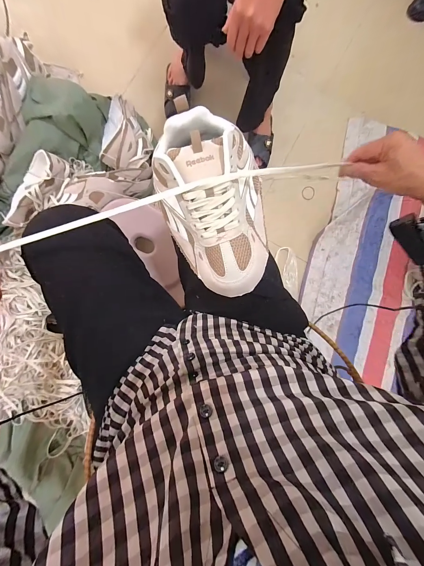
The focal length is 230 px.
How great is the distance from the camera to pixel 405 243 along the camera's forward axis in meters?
0.33

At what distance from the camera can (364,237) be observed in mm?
823

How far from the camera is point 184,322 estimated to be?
14.06 inches

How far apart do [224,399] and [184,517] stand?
8.5 centimetres

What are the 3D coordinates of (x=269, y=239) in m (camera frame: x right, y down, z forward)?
(0.197, -0.151, 0.797)

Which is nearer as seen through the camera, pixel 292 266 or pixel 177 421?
pixel 177 421

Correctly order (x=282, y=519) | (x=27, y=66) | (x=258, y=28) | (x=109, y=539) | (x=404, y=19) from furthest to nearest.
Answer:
1. (x=404, y=19)
2. (x=27, y=66)
3. (x=258, y=28)
4. (x=109, y=539)
5. (x=282, y=519)

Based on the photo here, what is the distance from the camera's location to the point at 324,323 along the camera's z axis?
796 millimetres

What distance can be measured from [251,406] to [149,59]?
1047 mm

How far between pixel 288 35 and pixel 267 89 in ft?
0.35

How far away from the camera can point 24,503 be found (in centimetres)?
26.7

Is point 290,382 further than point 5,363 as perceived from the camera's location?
No

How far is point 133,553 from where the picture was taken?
164 mm

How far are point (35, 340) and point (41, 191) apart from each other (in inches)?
17.17

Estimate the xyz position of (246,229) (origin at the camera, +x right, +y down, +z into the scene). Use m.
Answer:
(0.046, -0.070, 0.303)

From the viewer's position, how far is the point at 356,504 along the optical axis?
152 mm

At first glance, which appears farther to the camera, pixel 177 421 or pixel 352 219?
pixel 352 219

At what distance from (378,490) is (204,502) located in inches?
4.70

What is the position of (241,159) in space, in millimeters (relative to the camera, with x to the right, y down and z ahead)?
(38, -159, 296)

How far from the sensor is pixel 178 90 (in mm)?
754

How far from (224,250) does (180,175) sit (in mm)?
105

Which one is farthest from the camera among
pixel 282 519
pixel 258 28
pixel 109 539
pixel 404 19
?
pixel 404 19

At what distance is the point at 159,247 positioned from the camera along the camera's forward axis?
1.936 ft
